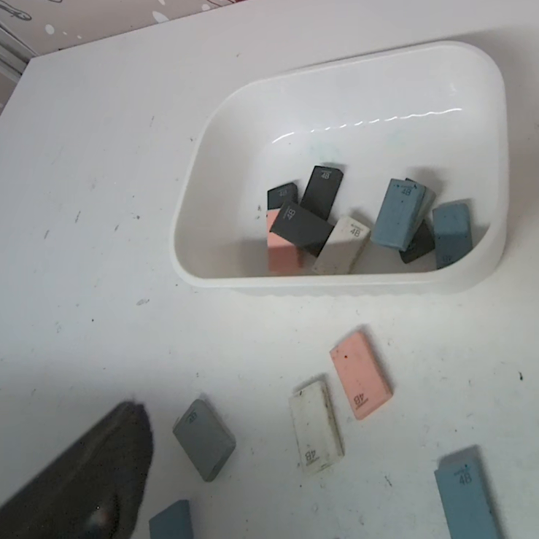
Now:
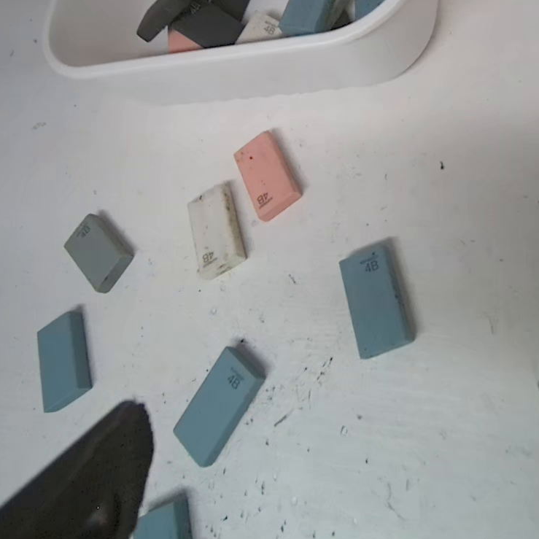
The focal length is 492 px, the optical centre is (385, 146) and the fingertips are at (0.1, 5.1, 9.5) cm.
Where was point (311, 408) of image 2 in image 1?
out of view
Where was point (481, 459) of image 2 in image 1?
out of view
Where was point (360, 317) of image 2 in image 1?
[457, 530]
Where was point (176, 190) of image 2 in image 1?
[275, 379]
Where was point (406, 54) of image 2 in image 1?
[484, 272]
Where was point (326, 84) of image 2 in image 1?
[410, 292]
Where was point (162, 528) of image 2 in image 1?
out of view
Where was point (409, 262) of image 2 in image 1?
[496, 473]
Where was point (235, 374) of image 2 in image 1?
out of view
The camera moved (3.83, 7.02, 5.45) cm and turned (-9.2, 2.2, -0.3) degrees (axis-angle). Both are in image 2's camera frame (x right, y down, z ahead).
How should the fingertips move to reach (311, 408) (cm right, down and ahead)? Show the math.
Match in image 1: out of view, so can't triangulate
Estimated depth ~ 23.4 cm
Right of the camera ~ -3.5 cm
Down from the camera ~ 11.7 cm
From the fingertips = (right, down, depth) - fingertips = (-3.5, 11.7, 23.4) - (0.1, 5.1, 9.5) = (-3.6, 6.6, 13.9) cm
Is that point where the fingertips would close? no
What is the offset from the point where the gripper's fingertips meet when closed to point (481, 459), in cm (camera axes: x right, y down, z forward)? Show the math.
Match in image 1: out of view, so can't triangulate
Estimated depth ~ 20.4 cm
Right of the camera ~ 4.0 cm
Down from the camera ~ 12.2 cm
From the fingertips = (right, down, depth) - fingertips = (4.0, 12.2, 20.4) - (0.1, 5.1, 9.5) = (3.9, 7.1, 10.9) cm
Is that point where the fingertips would close? no
